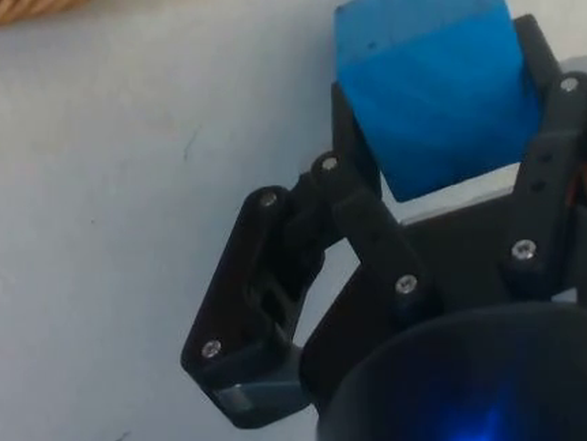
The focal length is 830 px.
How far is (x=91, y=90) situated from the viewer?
32.3 cm

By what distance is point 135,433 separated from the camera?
1.387 feet

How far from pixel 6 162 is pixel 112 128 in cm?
4.6

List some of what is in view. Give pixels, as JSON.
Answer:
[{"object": "blue cube", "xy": [441, 90]}]

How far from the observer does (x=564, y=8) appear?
30.2 cm

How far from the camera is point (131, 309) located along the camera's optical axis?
1.248ft

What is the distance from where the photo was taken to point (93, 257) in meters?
0.365

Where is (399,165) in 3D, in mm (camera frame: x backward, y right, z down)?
(-216, 28, -15)

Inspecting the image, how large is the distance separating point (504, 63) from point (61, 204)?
214 millimetres

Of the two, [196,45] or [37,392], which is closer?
[196,45]

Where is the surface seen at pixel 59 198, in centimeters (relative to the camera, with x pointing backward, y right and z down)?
(-34.9, -9.6, -0.9)

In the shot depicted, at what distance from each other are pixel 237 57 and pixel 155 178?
0.064 m

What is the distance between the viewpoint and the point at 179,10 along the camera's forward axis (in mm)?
305

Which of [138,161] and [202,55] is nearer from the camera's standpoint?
[202,55]

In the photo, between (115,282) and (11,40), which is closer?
(11,40)

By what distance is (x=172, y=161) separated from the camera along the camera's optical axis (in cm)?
33.9

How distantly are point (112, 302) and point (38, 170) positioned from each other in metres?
0.071

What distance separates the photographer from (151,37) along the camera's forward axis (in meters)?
0.311
